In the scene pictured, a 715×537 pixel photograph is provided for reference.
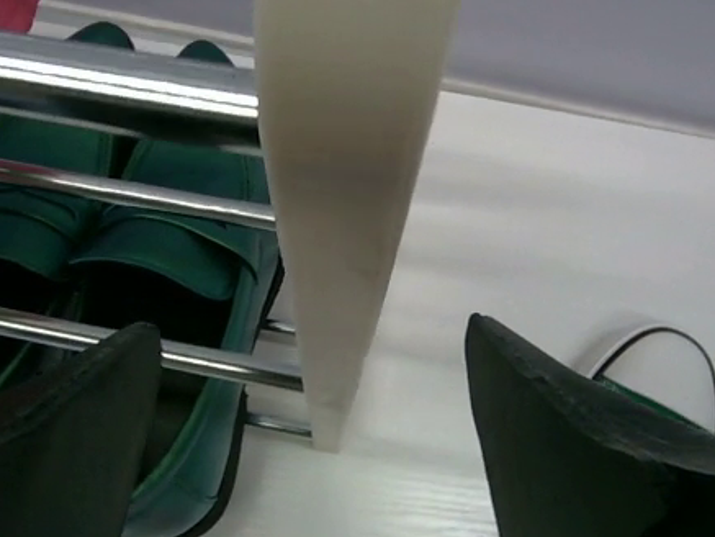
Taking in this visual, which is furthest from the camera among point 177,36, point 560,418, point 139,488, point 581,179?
point 177,36

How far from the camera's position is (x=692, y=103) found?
0.480 meters

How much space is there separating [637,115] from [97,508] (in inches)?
19.45

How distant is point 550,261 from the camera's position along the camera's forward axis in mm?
449

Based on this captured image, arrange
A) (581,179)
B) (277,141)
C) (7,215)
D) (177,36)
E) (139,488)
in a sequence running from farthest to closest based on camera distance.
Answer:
(177,36) → (581,179) → (7,215) → (139,488) → (277,141)

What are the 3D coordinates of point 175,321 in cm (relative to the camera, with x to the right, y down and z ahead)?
(-8.8, 2.6, 31.2)

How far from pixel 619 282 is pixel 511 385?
1.198 ft

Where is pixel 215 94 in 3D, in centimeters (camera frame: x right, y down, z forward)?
(-1.5, -1.9, 6.9)

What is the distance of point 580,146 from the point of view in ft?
1.584

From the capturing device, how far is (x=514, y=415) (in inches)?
4.41

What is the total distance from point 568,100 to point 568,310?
6.70 inches

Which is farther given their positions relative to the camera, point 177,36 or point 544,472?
point 177,36

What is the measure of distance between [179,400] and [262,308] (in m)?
0.078

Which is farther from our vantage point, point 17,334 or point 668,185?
point 668,185

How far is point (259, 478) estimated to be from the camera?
1.277ft

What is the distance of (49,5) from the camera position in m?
0.514

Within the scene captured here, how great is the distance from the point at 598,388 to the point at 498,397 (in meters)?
0.025

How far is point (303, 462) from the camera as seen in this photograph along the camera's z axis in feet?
1.293

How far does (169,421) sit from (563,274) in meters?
0.283

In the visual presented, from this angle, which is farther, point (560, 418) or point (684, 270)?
point (684, 270)

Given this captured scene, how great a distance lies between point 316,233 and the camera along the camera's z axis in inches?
3.37

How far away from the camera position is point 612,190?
47.1cm

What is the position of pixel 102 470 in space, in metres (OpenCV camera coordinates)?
(-0.045, 0.035, 0.112)
